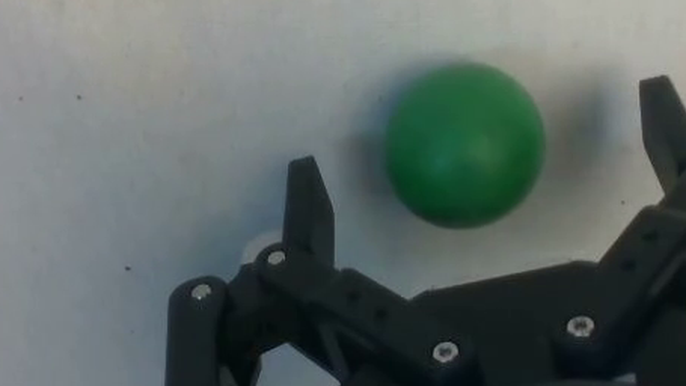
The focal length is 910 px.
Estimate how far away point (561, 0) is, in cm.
23.8
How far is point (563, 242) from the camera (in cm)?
29.0
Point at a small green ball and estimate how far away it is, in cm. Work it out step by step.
Location: (463, 145)
Edges: (426, 218), (500, 71)
Size in pixels = sqrt((500 - 426)**2 + (218 - 71)**2) = 165 px
Physical size ~ 4.1 cm
Depth = focal length * physical size / size in pixels = 910 * 4.1 / 165 = 22.6 cm
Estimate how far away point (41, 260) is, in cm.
28.1
